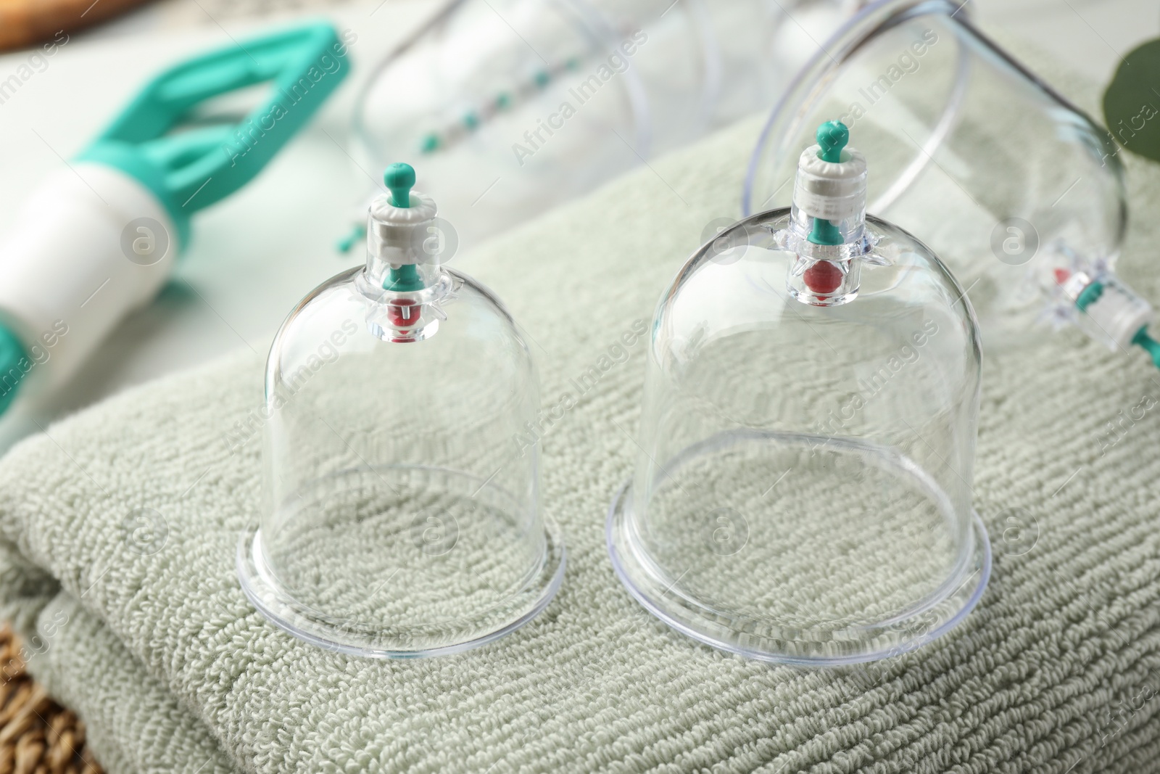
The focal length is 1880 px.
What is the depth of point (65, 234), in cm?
38.5
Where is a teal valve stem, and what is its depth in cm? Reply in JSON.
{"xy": [402, 199], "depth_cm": 27.7}
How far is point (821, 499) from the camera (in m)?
0.32
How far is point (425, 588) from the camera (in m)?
0.30
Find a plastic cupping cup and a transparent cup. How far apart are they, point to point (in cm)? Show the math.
Plastic cupping cup: at (808, 435), depth: about 32.4 cm
Transparent cup: at (402, 460), depth: about 32.0 cm
Gap in the image plane: about 7.0 cm
Depth gap = 32.4 - 32.0 = 0.4 cm
Straight-line distance = sqrt(gap in the image plane^2 + depth gap^2) = sqrt(7.0^2 + 0.4^2) = 7.0 cm
